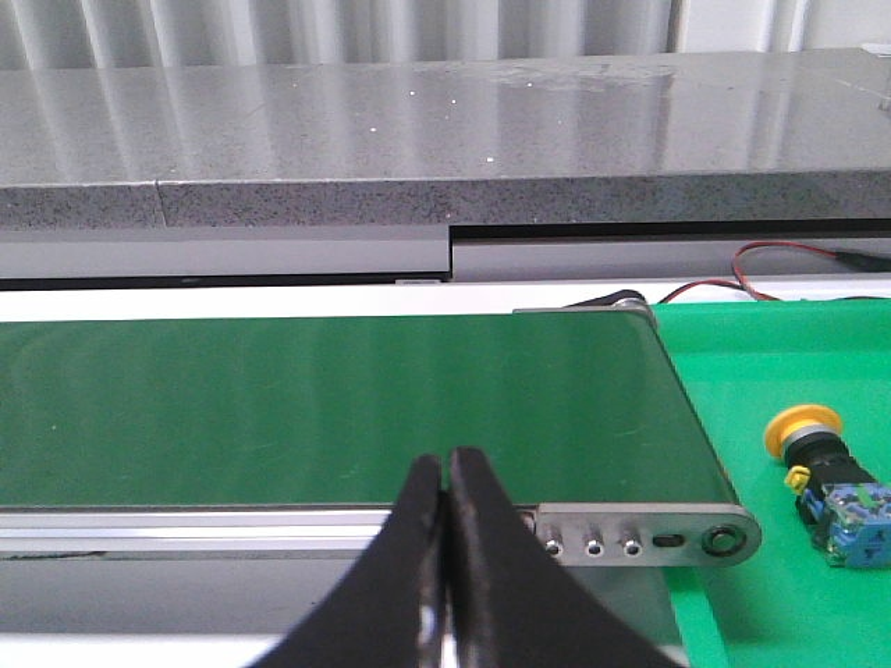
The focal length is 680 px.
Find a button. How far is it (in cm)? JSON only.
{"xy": [823, 482], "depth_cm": 31.8}
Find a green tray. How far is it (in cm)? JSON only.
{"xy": [780, 614], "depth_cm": 29.1}
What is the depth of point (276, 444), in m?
0.295
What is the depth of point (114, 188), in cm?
53.3
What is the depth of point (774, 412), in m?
0.411
